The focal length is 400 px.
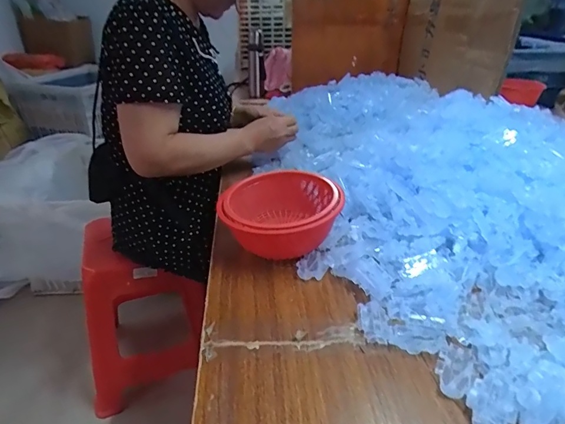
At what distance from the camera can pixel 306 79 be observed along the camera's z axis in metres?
1.44

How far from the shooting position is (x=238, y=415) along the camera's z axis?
0.41 metres

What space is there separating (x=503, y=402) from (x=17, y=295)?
157.9 centimetres

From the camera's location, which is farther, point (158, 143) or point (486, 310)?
point (158, 143)

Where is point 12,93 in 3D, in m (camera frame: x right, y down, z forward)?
(-1.521, -0.667, 2.250)

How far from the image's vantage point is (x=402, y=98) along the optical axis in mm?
1170

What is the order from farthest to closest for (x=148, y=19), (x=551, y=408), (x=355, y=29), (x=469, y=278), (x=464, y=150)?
(x=355, y=29) → (x=464, y=150) → (x=148, y=19) → (x=469, y=278) → (x=551, y=408)

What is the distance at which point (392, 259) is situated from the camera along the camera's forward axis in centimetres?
59.3

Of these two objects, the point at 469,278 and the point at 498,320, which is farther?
the point at 469,278

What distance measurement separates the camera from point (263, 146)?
2.944 feet

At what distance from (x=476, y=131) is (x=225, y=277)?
1.895ft

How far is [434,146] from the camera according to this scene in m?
0.75

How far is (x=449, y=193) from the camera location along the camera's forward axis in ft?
2.13

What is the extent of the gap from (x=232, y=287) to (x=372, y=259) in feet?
0.68

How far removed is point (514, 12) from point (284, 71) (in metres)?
0.85

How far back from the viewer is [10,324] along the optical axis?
53.40 inches

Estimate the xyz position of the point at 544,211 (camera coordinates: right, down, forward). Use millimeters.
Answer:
(394, -1, 601)

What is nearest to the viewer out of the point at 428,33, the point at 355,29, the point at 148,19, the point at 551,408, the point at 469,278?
the point at 551,408

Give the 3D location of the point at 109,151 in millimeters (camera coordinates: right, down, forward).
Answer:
(-373, -131, 862)

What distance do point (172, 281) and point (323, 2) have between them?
1.08 metres

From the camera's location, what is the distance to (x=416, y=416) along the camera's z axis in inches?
16.26

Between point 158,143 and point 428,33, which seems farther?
point 428,33

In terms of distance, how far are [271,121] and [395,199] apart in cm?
33.8
